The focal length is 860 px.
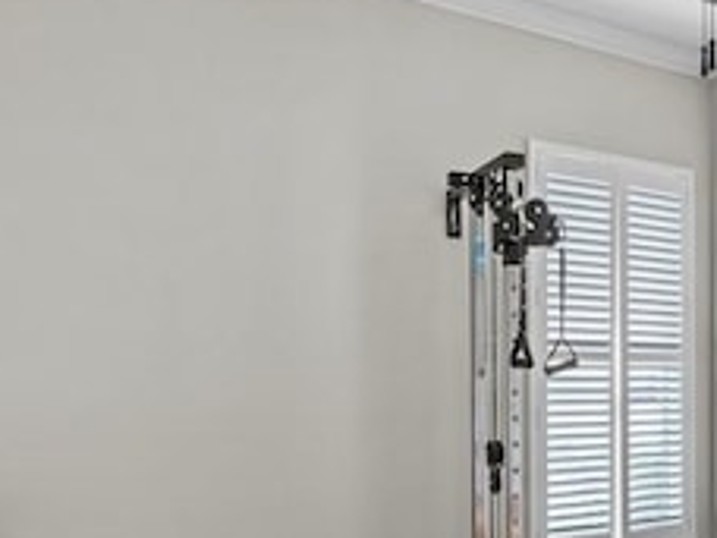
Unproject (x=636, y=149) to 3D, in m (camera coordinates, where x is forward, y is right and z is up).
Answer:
(3.85, 1.27, 0.55)

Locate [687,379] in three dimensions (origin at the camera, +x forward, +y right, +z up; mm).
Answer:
(3770, 1527, -495)

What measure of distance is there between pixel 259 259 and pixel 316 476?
2.61 ft

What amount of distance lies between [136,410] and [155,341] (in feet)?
0.77

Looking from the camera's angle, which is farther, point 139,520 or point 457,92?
point 457,92

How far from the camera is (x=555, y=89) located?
3.76 metres

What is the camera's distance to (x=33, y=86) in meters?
3.16

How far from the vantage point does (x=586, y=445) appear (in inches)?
140

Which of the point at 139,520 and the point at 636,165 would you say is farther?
the point at 636,165

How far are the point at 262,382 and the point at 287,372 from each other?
0.09 m

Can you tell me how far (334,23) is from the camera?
3509 mm

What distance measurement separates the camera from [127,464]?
9.98 feet

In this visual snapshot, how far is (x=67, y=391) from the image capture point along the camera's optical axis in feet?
9.94

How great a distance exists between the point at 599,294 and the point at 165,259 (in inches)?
68.0

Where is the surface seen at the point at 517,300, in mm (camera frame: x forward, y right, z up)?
(3371, 632, -122)

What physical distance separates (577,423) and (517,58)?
5.08 ft

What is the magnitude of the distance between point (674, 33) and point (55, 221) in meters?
2.59

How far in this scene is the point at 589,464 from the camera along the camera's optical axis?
3564 mm

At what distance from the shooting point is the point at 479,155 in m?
3.60

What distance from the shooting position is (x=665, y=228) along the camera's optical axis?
3853 millimetres

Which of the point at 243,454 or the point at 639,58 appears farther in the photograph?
the point at 639,58
